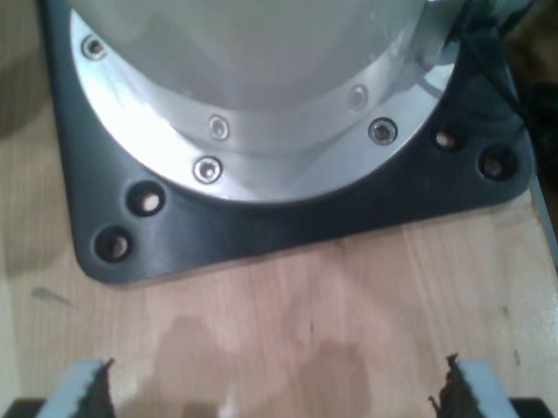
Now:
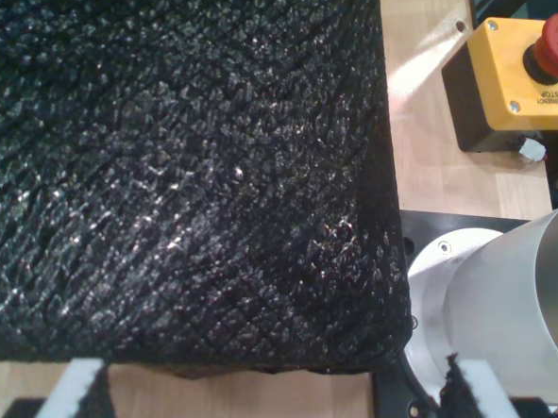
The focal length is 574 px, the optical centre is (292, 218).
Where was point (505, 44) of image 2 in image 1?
out of view
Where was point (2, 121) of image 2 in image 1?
out of view
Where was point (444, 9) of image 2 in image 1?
out of view
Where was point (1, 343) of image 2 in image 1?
out of view
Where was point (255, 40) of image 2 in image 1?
out of view
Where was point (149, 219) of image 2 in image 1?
out of view
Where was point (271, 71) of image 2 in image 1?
out of view
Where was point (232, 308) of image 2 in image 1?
out of view
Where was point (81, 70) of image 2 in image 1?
out of view
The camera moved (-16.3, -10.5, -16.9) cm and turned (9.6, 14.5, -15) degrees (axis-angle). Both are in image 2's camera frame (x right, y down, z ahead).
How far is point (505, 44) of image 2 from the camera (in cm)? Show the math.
Same point in image 1: out of view, so can't triangulate
Depth by eye ~ 36.5 cm
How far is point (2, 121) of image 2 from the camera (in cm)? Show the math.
Same point in image 1: out of view, so can't triangulate
Depth by eye ~ 23.1 cm
